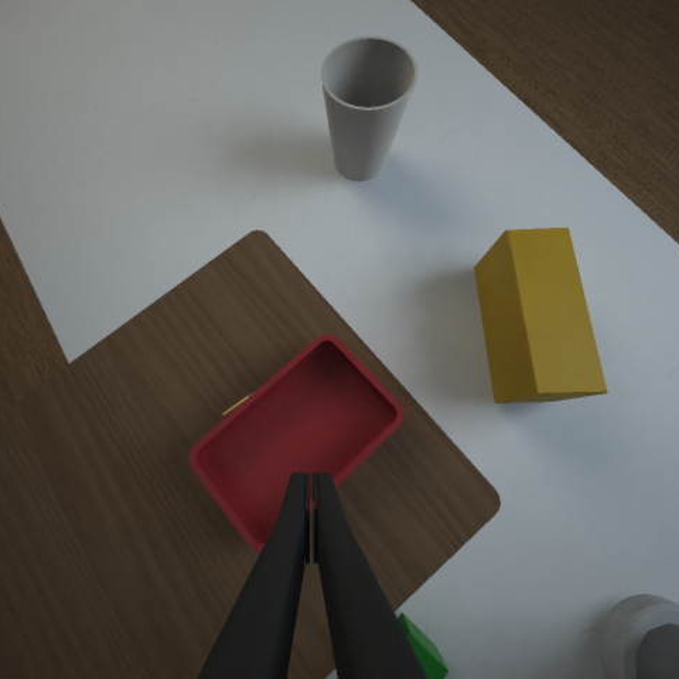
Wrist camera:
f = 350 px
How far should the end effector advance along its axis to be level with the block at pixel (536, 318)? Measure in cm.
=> 15.5 cm.
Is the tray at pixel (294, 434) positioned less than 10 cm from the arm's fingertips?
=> No.
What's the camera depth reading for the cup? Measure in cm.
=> 35.8 cm.
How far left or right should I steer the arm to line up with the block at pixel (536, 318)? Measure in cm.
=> Right by 17.7 cm.
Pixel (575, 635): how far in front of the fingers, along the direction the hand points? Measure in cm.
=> 15.2 cm.
